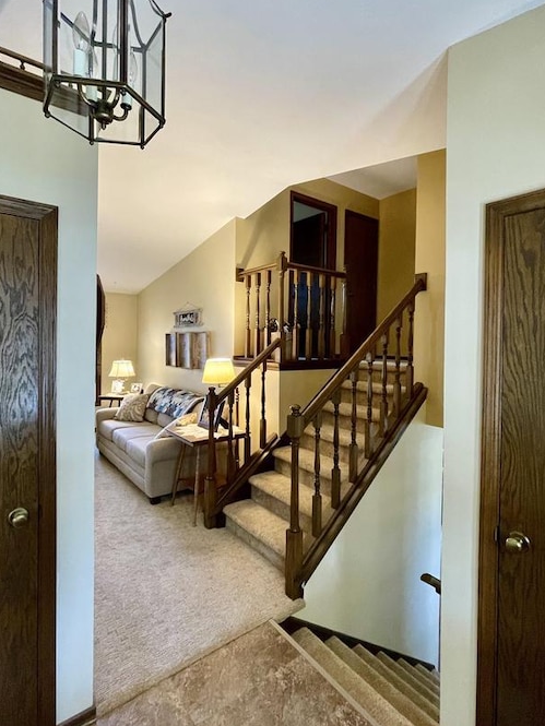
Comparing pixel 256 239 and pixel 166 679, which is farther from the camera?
pixel 256 239

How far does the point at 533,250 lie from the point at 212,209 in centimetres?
328

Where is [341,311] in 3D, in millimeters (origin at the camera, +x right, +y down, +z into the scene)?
(787, -603, 4326)

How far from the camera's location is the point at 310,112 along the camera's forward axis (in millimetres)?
2056

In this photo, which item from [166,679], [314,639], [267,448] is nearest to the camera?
[166,679]

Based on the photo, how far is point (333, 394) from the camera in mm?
2463

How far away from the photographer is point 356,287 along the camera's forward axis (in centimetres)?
478

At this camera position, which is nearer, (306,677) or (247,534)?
(306,677)

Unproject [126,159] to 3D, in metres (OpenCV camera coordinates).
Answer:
(-1.18, -1.64, 2.98)

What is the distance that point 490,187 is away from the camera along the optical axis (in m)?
1.37

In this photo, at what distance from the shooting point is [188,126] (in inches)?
92.7

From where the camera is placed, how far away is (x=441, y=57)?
1540 millimetres

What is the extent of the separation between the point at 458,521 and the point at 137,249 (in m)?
4.80

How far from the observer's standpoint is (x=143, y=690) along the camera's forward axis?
67.4 inches

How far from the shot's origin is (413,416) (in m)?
2.94

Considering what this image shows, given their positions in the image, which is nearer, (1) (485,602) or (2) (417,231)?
(1) (485,602)

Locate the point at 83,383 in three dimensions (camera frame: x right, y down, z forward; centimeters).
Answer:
(-74, 8, 149)

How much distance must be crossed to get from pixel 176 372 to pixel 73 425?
408 cm

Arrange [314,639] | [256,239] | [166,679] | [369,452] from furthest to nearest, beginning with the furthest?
[256,239], [369,452], [314,639], [166,679]

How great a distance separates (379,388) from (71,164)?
283 centimetres

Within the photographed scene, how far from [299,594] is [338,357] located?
7.26ft

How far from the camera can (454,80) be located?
1.46m

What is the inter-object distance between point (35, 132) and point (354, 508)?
2644 mm
